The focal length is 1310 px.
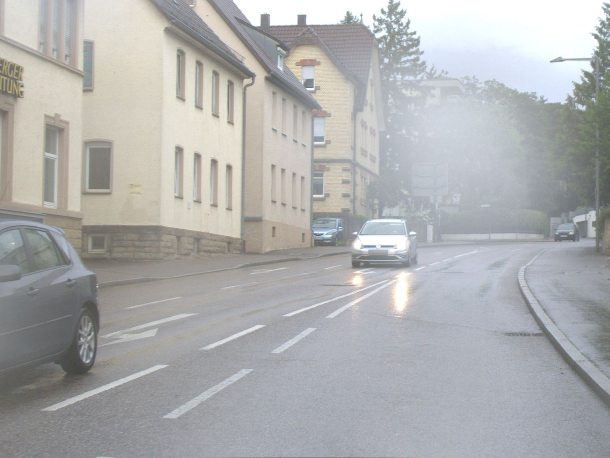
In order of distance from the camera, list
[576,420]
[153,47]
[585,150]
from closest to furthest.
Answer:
[576,420]
[153,47]
[585,150]

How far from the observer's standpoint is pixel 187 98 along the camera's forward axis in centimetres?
4051

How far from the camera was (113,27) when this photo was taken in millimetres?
39709

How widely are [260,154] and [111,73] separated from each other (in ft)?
44.7

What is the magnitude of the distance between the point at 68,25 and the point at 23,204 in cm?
518

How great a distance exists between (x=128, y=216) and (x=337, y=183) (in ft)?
118

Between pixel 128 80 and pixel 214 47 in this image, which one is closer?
pixel 128 80

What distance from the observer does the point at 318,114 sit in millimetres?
60996

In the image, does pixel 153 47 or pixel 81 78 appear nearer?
pixel 81 78

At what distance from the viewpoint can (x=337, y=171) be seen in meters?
74.5

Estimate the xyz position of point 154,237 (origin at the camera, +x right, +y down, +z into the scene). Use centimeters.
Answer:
(-452, 24, 3912)

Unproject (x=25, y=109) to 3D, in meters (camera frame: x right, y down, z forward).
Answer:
(-6.13, -2.59, 28.61)

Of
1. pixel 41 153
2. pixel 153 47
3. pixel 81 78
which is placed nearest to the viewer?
pixel 41 153

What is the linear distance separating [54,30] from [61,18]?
0.49 meters

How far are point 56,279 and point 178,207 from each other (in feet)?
93.2

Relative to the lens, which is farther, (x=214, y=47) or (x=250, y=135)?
(x=250, y=135)

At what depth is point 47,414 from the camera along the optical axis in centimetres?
947

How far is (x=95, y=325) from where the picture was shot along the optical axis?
480 inches

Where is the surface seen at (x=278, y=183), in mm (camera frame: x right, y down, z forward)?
(-1094, -1824, 52972)

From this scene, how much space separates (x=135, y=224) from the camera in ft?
129

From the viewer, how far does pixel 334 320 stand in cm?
1779

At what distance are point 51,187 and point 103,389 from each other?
19449mm

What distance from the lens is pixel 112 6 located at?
130ft
